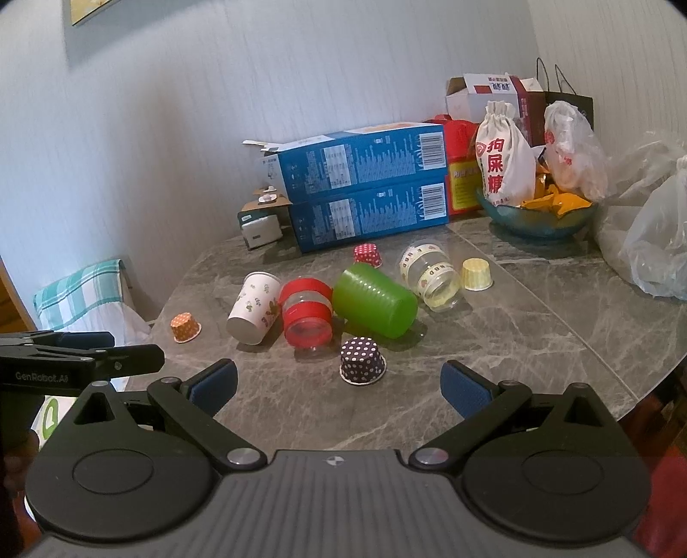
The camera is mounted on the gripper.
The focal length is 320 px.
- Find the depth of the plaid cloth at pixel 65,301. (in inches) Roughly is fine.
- 29 in from the camera.
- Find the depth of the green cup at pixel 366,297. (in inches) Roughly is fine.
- 14 in from the camera.
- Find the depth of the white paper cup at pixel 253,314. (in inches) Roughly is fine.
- 15 in from the camera.
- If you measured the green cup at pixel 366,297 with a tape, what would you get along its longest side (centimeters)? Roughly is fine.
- I'd put the green cup at pixel 366,297 at 10 cm.
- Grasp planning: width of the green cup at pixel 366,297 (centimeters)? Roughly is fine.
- I'd put it at 6 cm.
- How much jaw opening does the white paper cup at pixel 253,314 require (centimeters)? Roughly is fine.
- About 6 cm across.
